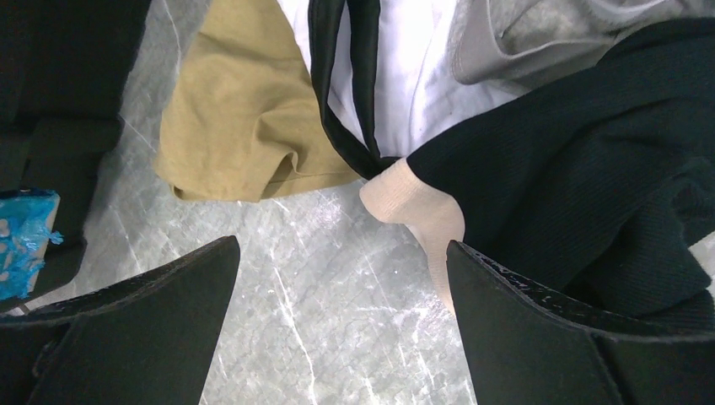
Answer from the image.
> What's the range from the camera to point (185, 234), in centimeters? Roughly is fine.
approx. 26 cm
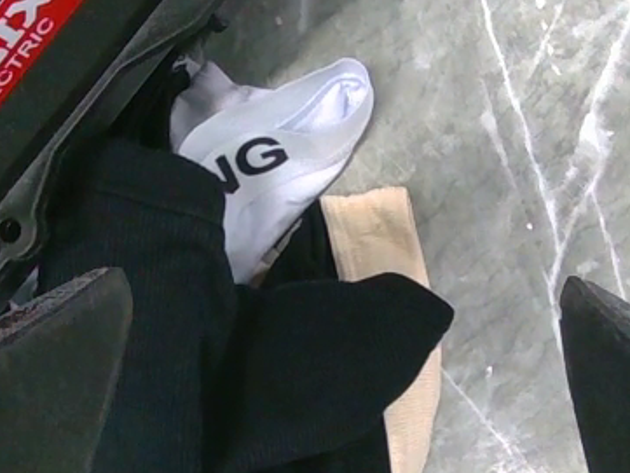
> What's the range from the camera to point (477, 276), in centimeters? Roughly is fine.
approx. 31 cm
